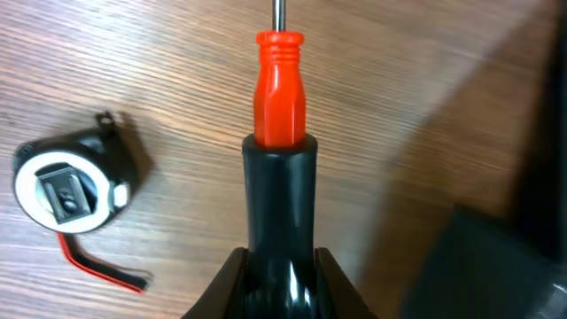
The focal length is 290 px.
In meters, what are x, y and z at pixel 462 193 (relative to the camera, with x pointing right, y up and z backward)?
(0.138, -0.026, -0.222)

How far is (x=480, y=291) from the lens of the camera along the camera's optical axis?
18.6 centimetres

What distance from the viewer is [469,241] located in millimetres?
205

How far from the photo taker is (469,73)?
0.194m

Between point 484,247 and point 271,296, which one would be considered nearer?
point 271,296

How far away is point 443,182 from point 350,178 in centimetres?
7.5

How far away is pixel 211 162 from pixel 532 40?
0.230m

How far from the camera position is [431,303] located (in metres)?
0.223

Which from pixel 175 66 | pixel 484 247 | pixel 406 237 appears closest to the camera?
pixel 175 66

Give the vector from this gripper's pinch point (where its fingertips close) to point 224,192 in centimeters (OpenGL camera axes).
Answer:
(-4.0, 1.2, -10.1)

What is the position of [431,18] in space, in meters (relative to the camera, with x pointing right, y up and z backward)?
(0.092, 0.090, -0.179)

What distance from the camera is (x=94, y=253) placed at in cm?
19.6

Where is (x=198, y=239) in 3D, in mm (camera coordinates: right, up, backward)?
(-61, -56, -204)

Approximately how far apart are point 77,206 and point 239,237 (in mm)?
101

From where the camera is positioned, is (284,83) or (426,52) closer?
(284,83)

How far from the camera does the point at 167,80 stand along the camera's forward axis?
0.170 metres

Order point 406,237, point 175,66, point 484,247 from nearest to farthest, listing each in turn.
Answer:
point 175,66 → point 484,247 → point 406,237

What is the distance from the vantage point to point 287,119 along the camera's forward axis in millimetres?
69

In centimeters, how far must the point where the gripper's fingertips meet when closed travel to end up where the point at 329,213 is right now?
12.1

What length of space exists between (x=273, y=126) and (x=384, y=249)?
0.641 ft

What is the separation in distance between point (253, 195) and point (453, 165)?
0.194 m

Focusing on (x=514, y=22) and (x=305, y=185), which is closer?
(x=305, y=185)

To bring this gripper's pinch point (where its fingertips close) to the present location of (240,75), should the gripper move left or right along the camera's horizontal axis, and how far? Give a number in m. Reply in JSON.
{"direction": "left", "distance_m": 0.026}

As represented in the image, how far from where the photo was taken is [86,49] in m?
0.159

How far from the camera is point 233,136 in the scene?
0.185 meters

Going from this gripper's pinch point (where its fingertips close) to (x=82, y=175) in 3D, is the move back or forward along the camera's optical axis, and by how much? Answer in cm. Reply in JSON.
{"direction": "forward", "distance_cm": 5.1}

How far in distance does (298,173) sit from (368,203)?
15.8 cm
